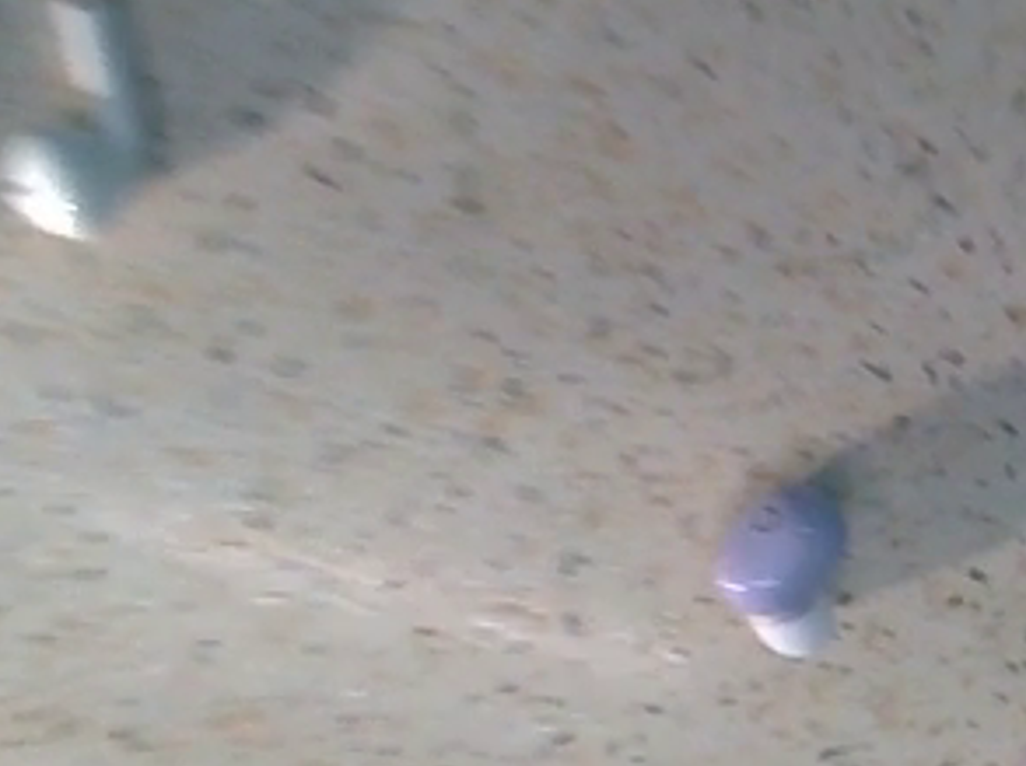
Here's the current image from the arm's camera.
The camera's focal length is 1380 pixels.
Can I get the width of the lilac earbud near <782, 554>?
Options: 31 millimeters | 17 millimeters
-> 17 millimeters
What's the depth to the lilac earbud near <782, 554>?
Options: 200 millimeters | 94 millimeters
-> 200 millimeters
